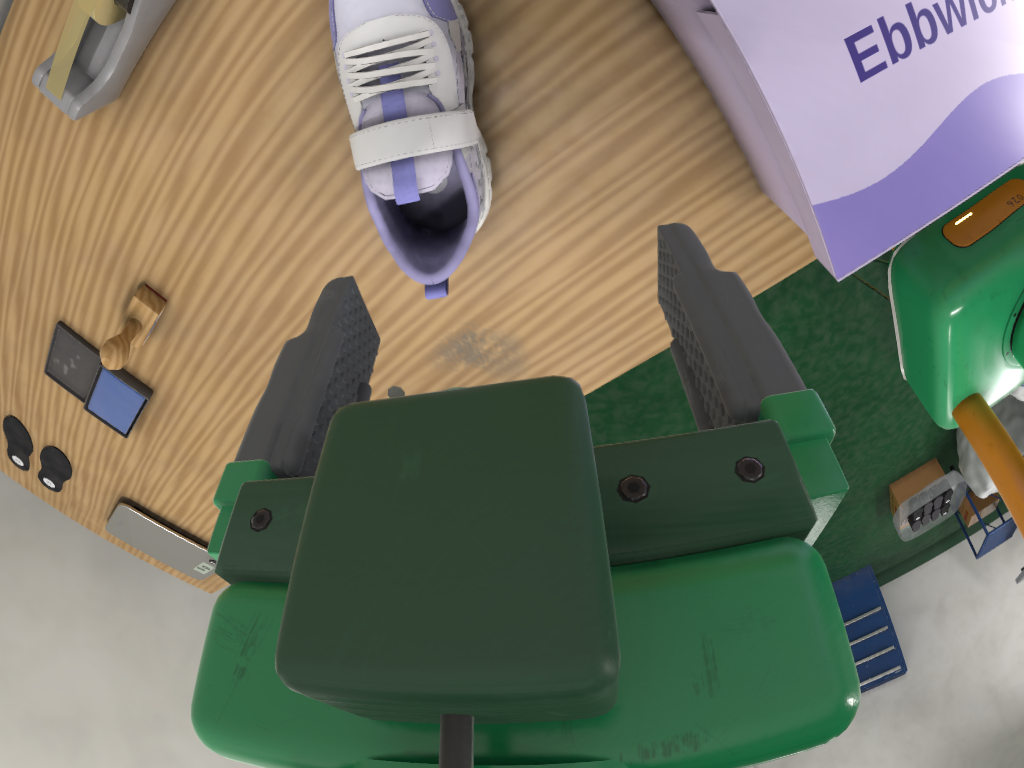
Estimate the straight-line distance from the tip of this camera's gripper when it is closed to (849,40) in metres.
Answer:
0.21

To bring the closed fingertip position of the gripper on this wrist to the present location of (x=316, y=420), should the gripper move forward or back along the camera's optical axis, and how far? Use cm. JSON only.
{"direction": "back", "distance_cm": 4.0}

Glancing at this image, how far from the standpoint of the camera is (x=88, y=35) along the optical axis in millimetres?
196

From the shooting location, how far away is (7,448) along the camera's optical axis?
53.5 centimetres

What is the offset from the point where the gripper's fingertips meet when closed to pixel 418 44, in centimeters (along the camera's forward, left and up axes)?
(5.9, 4.7, 14.4)

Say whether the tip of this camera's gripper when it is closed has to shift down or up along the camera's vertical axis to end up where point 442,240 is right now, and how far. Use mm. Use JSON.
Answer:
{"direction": "up", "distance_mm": 67}

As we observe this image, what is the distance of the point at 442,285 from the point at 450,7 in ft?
0.55

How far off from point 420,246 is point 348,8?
15.9 cm

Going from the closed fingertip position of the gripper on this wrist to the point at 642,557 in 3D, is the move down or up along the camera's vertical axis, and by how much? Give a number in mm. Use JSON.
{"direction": "down", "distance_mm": 55}

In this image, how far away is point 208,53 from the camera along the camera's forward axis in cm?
24.6

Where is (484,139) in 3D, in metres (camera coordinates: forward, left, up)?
(0.313, 0.019, 0.167)

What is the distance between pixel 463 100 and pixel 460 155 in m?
0.04

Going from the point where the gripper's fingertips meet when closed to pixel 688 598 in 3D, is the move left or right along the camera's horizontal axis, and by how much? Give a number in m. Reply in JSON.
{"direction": "right", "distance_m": 0.023}

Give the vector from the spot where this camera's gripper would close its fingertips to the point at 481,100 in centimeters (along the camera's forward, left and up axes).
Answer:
(13.9, 1.9, 15.6)

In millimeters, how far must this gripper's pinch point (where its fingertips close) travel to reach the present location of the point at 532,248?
232

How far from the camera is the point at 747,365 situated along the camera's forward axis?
93 millimetres

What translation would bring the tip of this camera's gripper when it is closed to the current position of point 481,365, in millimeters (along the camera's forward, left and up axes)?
(302, 27, -15)

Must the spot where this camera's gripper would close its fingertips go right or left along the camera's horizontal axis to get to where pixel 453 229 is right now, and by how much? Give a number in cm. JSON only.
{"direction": "left", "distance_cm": 4.0}

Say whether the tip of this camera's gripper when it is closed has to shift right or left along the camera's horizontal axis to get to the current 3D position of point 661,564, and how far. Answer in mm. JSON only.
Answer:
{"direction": "right", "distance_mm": 21}

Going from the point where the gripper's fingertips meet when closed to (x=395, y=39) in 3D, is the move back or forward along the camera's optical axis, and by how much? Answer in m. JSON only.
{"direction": "forward", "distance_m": 0.055}
